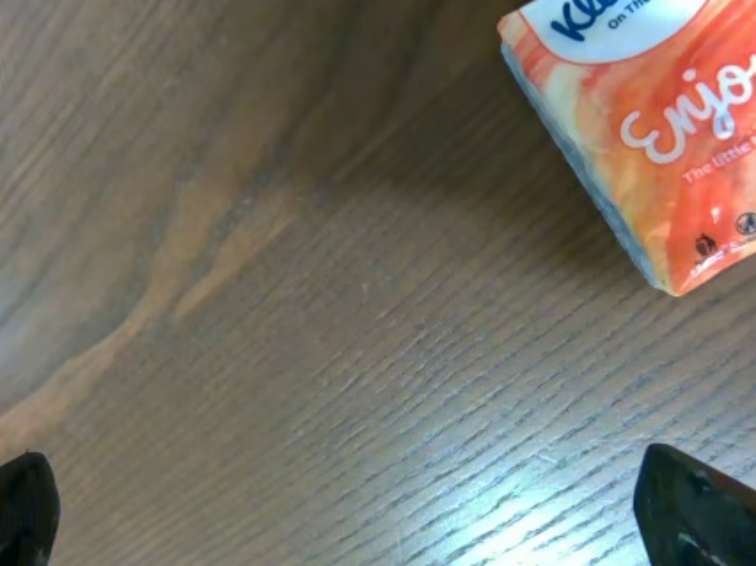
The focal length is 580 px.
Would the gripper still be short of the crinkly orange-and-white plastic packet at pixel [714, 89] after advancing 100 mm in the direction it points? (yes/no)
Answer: no
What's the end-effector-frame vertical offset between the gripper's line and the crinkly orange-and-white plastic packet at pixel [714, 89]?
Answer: up: 61 mm
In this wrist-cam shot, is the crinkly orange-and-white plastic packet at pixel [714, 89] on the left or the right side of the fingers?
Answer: right
